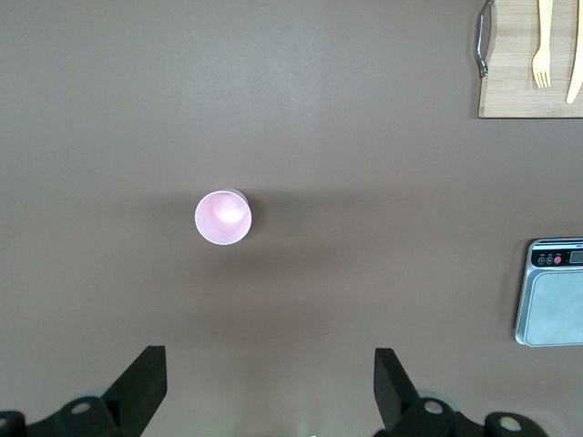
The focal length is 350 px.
What's the depth of pixel <412, 412> in this frame, in mm?
104
Give me the depth of pixel <291, 31>. Give it in mm.
500
Estimate how far from the lens pixel <457, 404> is. Give it in mm.
692
Check whether the distance from the camera to pixel <367, 165> is below 800 millimetres. Answer yes or no.
yes
Pixel <469, 174> — depth, in mm?
572
